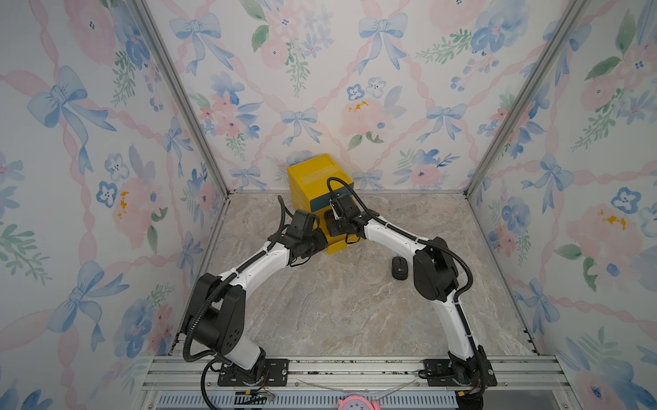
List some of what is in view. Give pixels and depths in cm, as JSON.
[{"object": "black computer mouse", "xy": [400, 264], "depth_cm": 96.7}, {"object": "aluminium base rail", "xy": [505, 382], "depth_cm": 74.4}, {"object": "pink round clock", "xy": [351, 402], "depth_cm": 69.1}]
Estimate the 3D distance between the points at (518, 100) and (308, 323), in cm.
106.7
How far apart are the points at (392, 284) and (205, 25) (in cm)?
102.7
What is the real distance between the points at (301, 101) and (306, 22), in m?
0.240
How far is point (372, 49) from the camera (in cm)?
81.4
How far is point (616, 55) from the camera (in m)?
0.624
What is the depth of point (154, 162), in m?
0.779
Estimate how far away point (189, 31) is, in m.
0.765
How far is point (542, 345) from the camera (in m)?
0.844
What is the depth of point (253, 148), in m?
1.086
